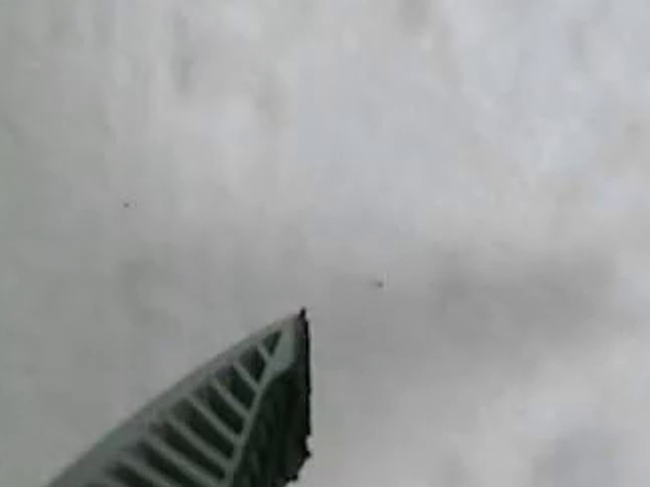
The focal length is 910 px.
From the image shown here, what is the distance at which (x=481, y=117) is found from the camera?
0.150 metres

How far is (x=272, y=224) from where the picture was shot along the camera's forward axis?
0.160 m

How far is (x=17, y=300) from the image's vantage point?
0.570 feet

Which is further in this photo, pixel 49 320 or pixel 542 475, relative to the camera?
pixel 49 320

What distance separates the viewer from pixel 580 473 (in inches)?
5.87

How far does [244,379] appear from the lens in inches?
4.50

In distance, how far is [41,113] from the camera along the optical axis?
17.0 centimetres

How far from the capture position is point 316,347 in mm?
159

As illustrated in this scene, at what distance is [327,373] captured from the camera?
15.9 centimetres

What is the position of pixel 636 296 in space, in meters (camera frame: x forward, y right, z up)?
(0.145, 0.050, -0.009)

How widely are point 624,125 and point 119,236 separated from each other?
0.091m

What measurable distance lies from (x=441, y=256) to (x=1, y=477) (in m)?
0.093

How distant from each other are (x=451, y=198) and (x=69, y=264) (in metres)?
0.072

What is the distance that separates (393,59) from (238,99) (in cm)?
2.9

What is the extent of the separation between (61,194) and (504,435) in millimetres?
90

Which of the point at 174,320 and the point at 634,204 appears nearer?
the point at 634,204

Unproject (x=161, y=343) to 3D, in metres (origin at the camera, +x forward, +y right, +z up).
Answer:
(0.167, -0.029, -0.018)

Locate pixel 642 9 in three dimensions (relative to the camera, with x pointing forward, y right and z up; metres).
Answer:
(0.142, 0.051, 0.038)

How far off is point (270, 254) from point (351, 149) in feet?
0.076

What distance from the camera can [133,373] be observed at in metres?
0.168
